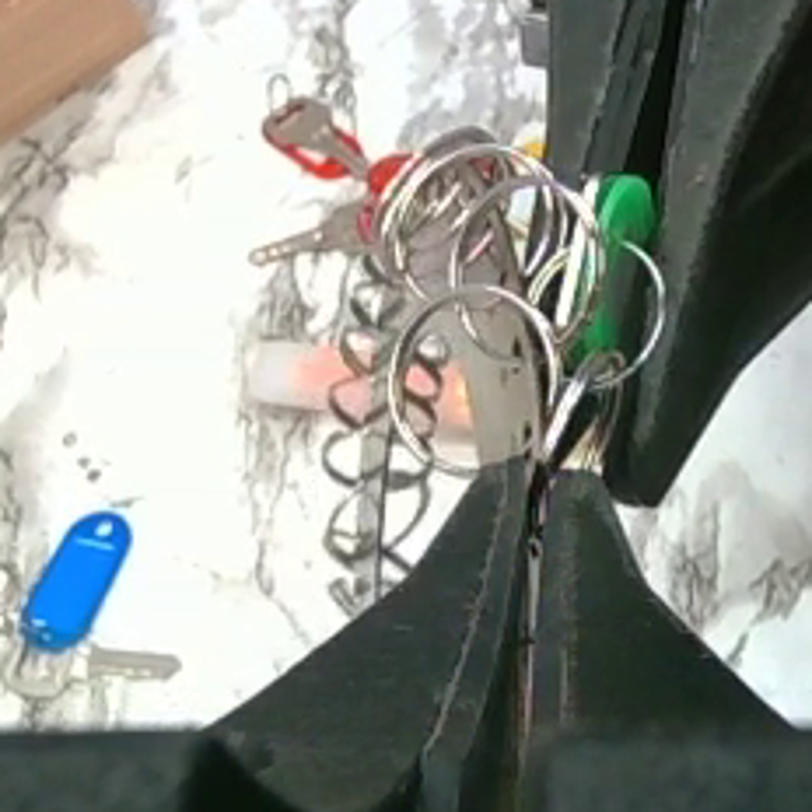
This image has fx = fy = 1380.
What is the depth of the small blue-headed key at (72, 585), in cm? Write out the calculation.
True size ≈ 4.8 cm
Edge pixels: (41, 649), (110, 511)
Size in pixels = √((110 - 41)² + (649 - 511)²) = 154 px
Depth = focal length · true size / size in pixels = 1380 · 4.8 / 154 = 43.0 cm
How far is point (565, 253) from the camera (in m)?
0.17
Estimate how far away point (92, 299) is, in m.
0.50
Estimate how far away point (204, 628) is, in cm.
42.1
